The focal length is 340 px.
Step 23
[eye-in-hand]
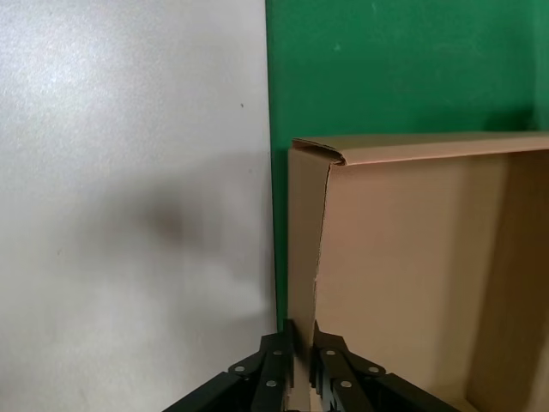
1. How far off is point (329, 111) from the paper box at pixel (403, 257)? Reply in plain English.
Close to 10.8 centimeters.
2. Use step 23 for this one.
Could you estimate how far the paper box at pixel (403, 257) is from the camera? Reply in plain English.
Depth: 22.2 centimeters.
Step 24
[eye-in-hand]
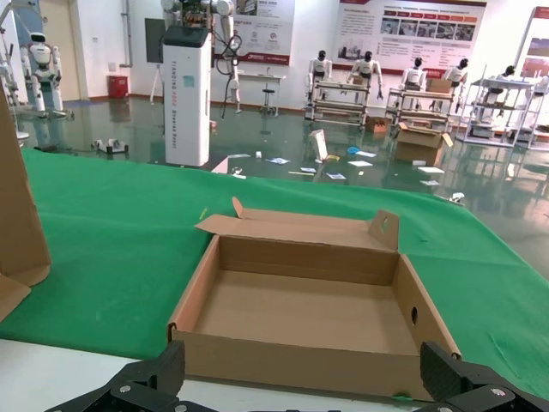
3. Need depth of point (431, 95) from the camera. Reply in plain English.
Depth: 659.2 centimeters.
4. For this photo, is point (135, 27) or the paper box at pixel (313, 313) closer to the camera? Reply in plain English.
That would be the paper box at pixel (313, 313).
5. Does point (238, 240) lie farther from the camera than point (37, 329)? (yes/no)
Yes
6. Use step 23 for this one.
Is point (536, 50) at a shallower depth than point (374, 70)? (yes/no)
No
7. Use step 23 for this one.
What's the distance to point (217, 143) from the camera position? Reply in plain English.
20.5 centimeters, roughly.
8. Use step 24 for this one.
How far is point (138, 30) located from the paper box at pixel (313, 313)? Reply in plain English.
Estimated: 973.4 centimeters.
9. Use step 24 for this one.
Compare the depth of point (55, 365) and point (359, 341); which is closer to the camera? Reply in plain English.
Going with point (55, 365).
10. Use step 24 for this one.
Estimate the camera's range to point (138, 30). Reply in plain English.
I'd estimate 827.3 centimeters.
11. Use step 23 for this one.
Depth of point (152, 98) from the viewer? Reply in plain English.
18.6 centimeters or so.
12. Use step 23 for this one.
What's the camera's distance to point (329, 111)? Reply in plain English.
Roughly 22.2 centimeters.
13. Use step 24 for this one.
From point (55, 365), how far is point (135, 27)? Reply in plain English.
It's about 976.8 centimeters.
